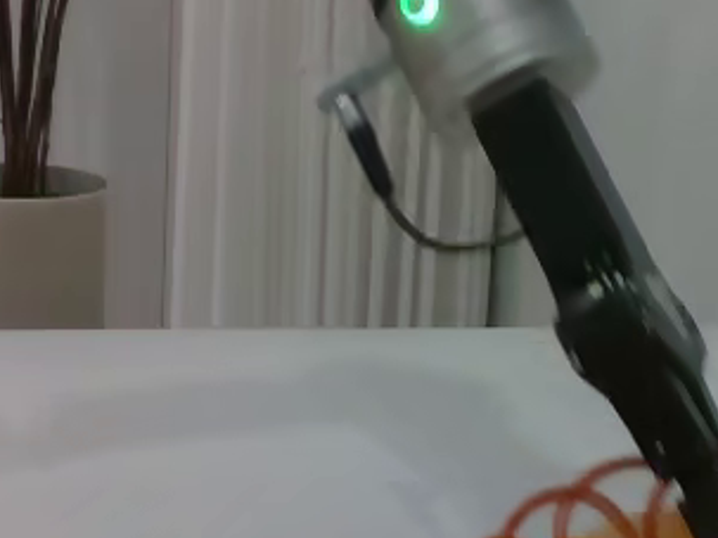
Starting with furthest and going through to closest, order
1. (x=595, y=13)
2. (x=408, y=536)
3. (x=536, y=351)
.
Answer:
1. (x=595, y=13)
2. (x=536, y=351)
3. (x=408, y=536)

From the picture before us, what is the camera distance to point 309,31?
5.704 ft

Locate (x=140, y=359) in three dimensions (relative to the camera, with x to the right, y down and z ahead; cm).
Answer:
(-10.5, 4.4, 71.0)

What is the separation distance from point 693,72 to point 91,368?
85.5cm

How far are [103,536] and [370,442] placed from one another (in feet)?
0.47

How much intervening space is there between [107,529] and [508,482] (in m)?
0.16

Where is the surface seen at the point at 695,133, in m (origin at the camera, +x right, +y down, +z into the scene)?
(0.327, -0.132, 1.375)

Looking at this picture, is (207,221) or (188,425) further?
(207,221)

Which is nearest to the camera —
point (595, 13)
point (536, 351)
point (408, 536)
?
point (408, 536)

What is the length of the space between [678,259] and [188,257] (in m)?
0.62

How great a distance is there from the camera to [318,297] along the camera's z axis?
1828 mm

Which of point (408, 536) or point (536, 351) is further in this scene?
point (536, 351)

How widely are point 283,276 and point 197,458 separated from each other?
1.21m

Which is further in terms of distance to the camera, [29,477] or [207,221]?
[207,221]

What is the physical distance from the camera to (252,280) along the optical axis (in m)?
1.78

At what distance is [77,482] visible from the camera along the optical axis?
0.56 m

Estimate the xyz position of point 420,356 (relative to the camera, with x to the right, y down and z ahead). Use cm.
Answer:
(3.2, 4.5, 73.9)

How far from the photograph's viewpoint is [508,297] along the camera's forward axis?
6.383ft

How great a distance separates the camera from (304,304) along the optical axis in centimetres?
181.8

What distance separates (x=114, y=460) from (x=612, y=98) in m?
1.09

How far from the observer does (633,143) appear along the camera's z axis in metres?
1.52

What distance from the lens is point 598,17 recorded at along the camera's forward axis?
1.62 metres

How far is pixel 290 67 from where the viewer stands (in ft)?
5.74
